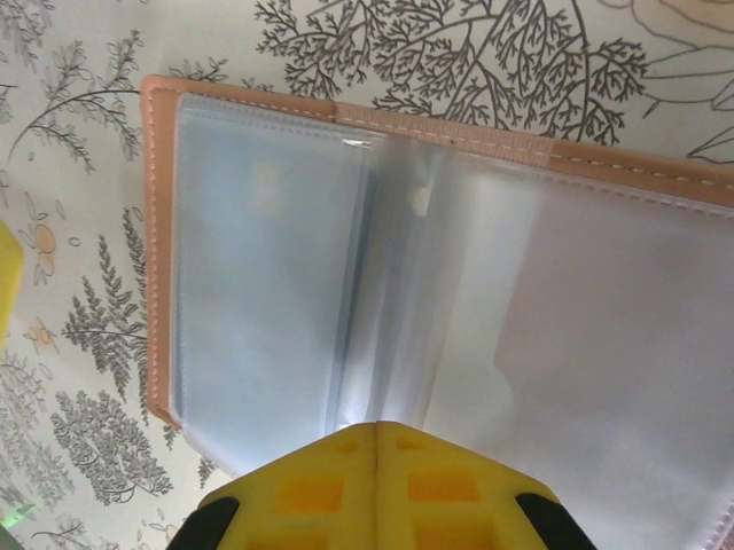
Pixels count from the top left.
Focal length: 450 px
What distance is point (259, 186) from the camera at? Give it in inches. approx. 4.1 in
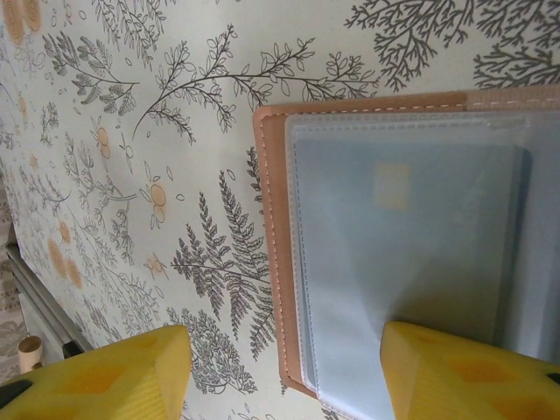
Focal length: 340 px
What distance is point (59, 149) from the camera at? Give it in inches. approx. 9.6 in
